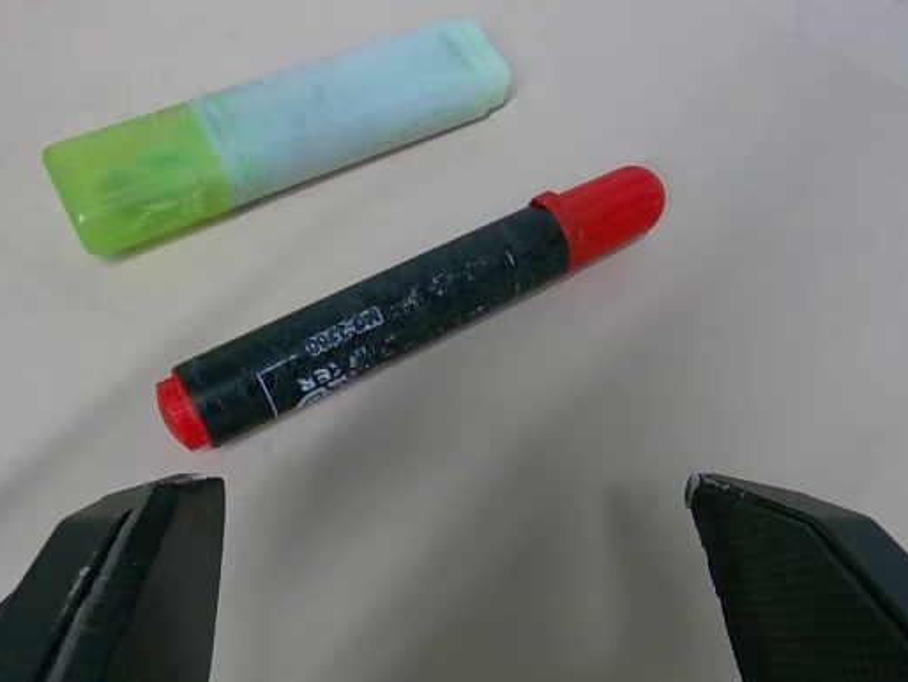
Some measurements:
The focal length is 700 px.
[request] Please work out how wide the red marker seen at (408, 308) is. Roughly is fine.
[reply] About 0.02 meters.
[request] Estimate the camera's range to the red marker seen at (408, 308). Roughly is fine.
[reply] Approximately 0.14 meters.
